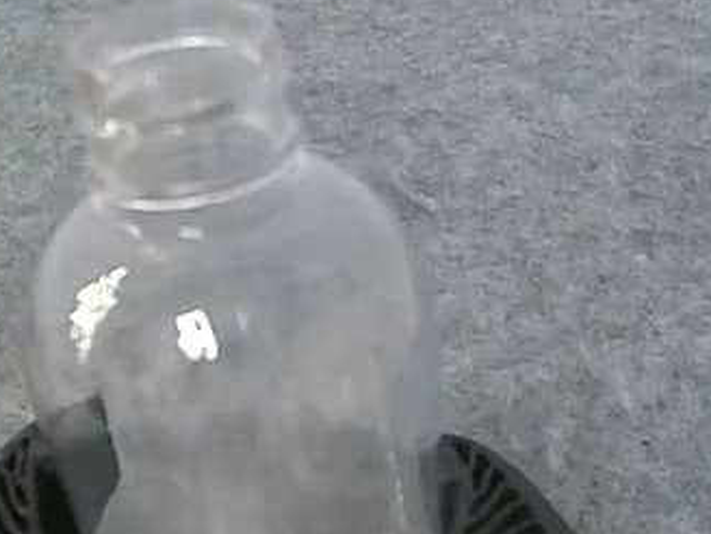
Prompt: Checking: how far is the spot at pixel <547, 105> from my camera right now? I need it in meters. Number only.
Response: 0.400

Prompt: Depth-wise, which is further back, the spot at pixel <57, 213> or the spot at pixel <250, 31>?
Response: spot at pixel <250, 31>

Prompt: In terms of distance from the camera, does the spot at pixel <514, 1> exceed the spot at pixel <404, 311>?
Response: yep

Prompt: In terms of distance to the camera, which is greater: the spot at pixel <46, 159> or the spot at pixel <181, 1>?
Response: spot at pixel <181, 1>

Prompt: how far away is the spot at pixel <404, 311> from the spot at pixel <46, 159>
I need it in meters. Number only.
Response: 0.151

